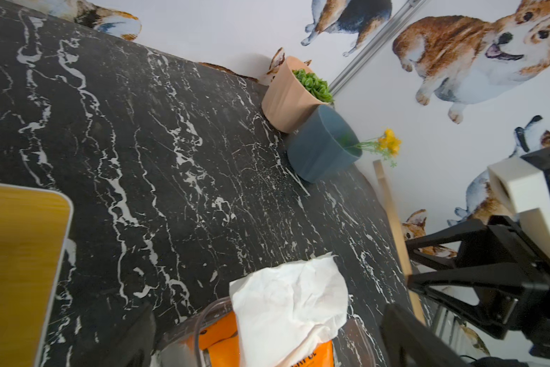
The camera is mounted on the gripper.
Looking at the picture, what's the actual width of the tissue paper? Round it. 8 centimeters
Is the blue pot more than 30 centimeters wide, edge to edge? No
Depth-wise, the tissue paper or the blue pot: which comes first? The tissue paper
